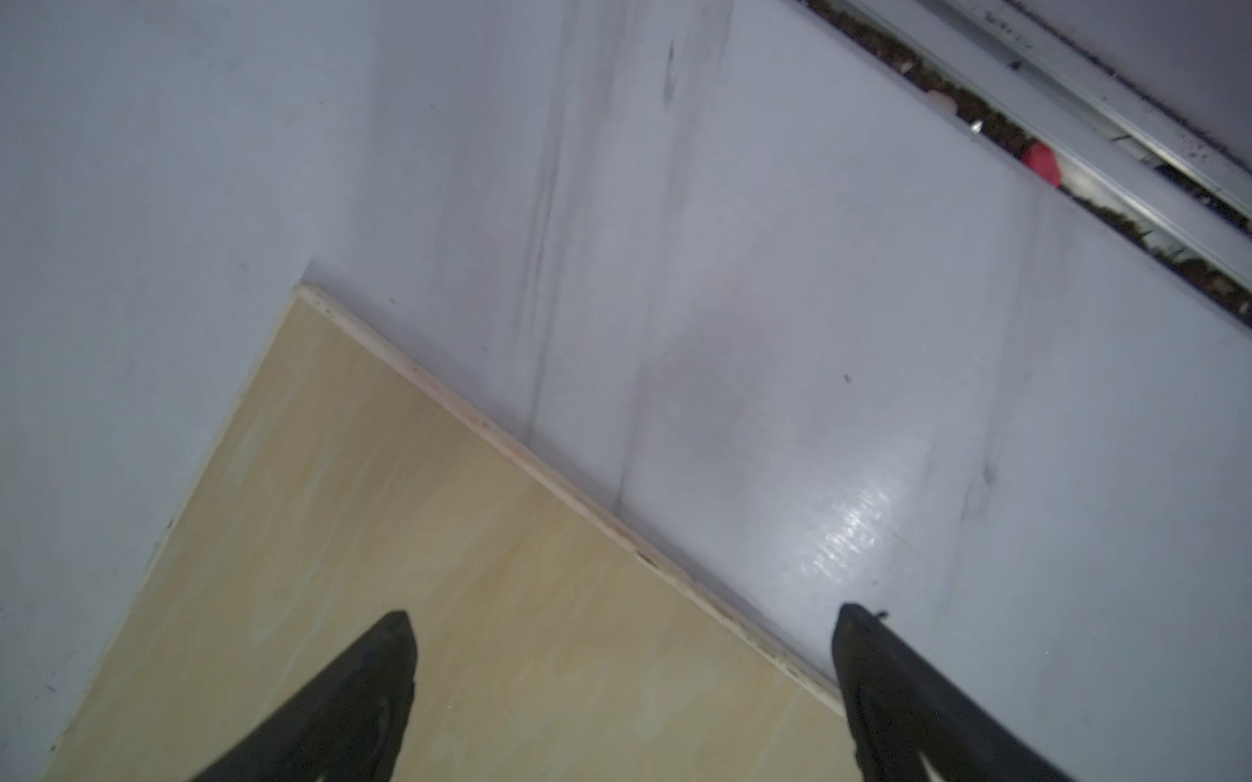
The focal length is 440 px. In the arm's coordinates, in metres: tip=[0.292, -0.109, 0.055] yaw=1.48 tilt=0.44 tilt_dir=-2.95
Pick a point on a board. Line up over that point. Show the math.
Board: pixel (362, 503)
Going straight down, the gripper lands at: (637, 554)
Offset right in the picture ≈ -0.092 m
Offset up in the picture ≈ 0.010 m
Picture right, in the arm's axes = (cos(yaw), sin(yaw)) = (cos(1.48), sin(1.48)) = (0.091, 0.996)
Picture up, in the arm's axes = (-sin(yaw), cos(yaw)) = (-0.996, 0.091)
Move = offset right × picture right + offset up × picture up = -0.092 × (0.091, 0.996) + 0.010 × (-0.996, 0.091) = (-0.018, -0.091) m
New position = tip + move = (0.292, -0.109) + (-0.018, -0.091) = (0.274, -0.200) m
Distance to move = √((-0.018)² + (-0.091)²) = 0.093 m
Lined up to begin with (within 0.02 m)? 0.093 ≥ 0.02, so no
